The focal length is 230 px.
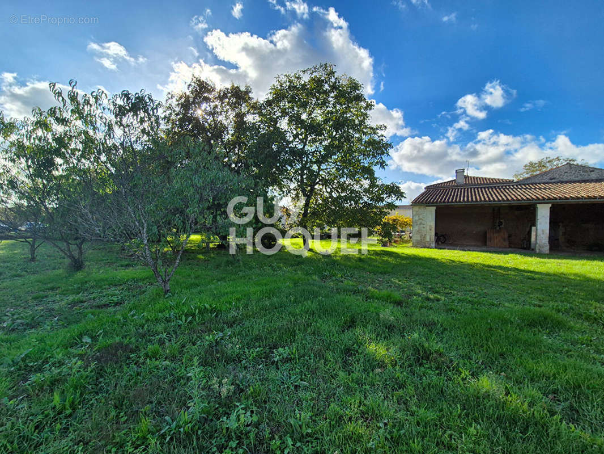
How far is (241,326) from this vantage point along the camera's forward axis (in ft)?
11.7

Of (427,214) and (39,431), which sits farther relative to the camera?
(427,214)

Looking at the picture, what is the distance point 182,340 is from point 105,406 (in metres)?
1.10

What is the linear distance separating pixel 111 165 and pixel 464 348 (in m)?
6.75

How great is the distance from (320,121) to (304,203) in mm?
3796

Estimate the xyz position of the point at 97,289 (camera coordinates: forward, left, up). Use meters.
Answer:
(5.86, 5.09, -1.56)

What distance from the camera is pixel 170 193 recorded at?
4.83 m

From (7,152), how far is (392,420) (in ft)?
34.7

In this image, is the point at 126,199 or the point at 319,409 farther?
the point at 126,199

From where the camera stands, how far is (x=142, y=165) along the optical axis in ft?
16.4

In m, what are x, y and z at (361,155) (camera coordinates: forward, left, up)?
(10.83, -2.73, 3.28)

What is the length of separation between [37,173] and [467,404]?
32.9 ft

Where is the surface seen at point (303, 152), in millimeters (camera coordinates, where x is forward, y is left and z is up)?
(10016, -60, 3176)

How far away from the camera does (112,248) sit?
12.9 meters

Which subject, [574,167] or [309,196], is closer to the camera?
[309,196]

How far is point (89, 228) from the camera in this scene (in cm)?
506

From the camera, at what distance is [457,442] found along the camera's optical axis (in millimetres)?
1693

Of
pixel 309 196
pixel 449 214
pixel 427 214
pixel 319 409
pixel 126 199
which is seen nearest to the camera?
pixel 319 409

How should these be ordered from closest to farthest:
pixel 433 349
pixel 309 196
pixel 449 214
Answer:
pixel 433 349 → pixel 309 196 → pixel 449 214

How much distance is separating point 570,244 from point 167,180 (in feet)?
77.8

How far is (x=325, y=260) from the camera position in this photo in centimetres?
909

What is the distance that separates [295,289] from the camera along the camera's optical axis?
516 cm

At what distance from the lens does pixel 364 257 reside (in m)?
10.1
